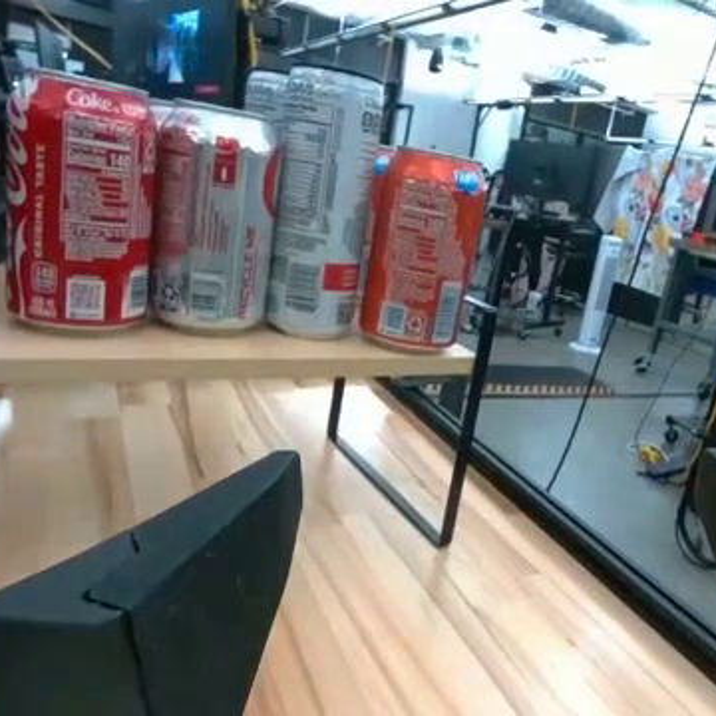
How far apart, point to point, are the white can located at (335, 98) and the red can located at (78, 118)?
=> 5.0 inches
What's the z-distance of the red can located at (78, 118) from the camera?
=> 11.7 inches
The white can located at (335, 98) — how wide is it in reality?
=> 2.0 inches
